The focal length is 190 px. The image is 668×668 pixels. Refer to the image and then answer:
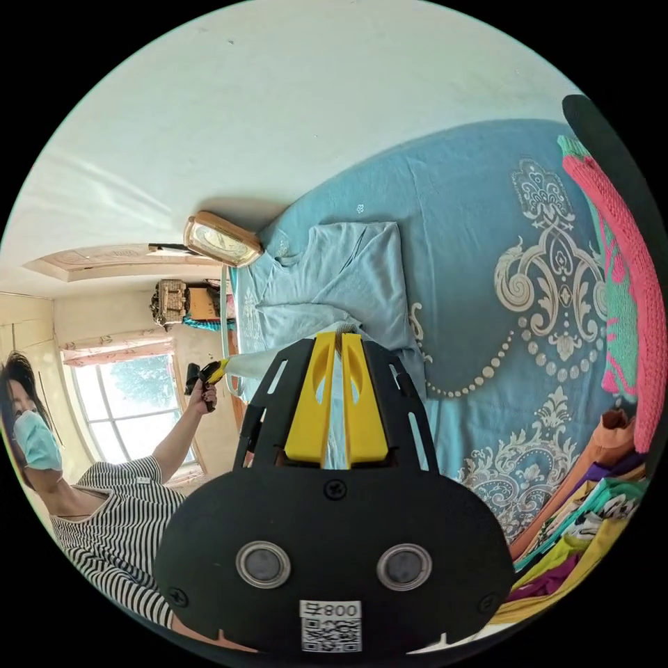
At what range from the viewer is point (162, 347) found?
3085 millimetres

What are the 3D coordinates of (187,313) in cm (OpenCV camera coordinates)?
(-261.1, -45.5, 278.2)

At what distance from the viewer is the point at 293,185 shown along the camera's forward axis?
27.83 inches

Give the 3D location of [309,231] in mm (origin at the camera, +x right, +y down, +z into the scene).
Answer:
(-117, -450, 732)

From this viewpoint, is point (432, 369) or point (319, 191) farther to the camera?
point (319, 191)

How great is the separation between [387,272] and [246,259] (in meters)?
1.135

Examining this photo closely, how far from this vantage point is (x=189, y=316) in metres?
2.826

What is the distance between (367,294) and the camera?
0.580m

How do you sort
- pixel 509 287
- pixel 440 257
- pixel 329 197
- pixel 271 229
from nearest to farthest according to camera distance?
pixel 509 287 → pixel 440 257 → pixel 329 197 → pixel 271 229

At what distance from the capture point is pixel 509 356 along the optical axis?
33.6 centimetres

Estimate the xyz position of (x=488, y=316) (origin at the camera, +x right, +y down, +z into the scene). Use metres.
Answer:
(0.350, -0.054, 0.366)

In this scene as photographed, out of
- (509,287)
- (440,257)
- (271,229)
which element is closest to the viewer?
(509,287)

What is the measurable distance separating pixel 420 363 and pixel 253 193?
1.030 m

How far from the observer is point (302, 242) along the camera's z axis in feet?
2.674

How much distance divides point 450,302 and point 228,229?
1.118 m

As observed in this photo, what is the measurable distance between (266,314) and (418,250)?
899 mm

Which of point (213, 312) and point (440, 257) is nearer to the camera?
point (440, 257)

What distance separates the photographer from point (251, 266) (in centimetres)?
123.6

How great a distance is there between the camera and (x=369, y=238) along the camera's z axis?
0.540 m

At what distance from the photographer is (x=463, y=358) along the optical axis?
1.372 feet

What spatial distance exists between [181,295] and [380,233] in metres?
3.391

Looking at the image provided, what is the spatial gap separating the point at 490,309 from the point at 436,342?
0.162m

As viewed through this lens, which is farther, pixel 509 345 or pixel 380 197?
pixel 380 197
